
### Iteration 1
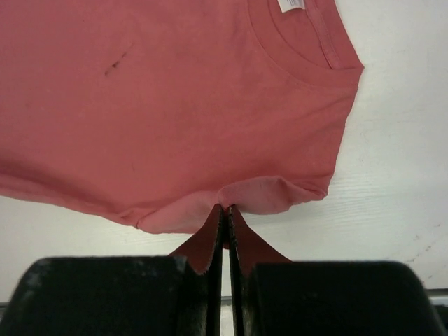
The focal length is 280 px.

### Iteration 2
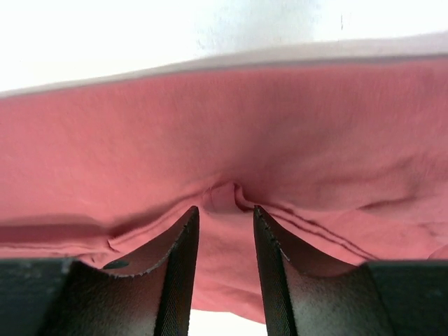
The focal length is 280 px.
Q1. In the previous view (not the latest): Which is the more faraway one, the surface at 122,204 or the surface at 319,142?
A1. The surface at 122,204.

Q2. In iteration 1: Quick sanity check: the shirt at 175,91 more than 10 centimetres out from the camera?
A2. Yep.

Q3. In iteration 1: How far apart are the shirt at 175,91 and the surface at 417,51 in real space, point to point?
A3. 24.3 centimetres.

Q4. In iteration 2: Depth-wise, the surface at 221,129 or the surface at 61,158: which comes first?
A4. The surface at 221,129.

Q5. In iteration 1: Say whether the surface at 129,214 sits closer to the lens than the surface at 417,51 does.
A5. Nope.

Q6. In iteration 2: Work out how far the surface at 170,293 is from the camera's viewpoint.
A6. 7.3 centimetres.

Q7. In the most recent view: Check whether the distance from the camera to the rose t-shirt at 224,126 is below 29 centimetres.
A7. Yep.

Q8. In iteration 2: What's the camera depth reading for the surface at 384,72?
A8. 10.5 centimetres.

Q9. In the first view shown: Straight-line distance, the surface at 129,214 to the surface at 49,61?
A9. 21.0 centimetres.

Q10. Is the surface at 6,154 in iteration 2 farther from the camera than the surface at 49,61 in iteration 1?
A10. Nope.

